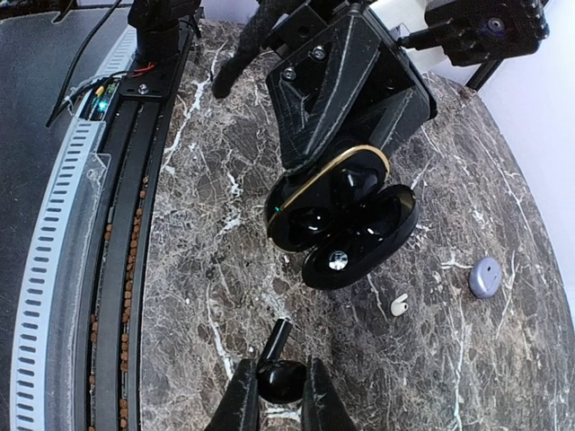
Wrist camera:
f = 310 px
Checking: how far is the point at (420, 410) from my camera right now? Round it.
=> Its depth is about 26 centimeters.
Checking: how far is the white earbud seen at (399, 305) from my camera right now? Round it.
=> Its depth is about 30 centimeters.
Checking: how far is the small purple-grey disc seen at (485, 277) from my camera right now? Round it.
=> Its depth is about 33 centimeters.
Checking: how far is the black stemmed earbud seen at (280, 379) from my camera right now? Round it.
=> Its depth is about 8 centimeters.
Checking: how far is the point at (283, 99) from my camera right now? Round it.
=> Its depth is about 14 centimeters.
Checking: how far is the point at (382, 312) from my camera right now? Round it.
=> Its depth is about 30 centimeters.
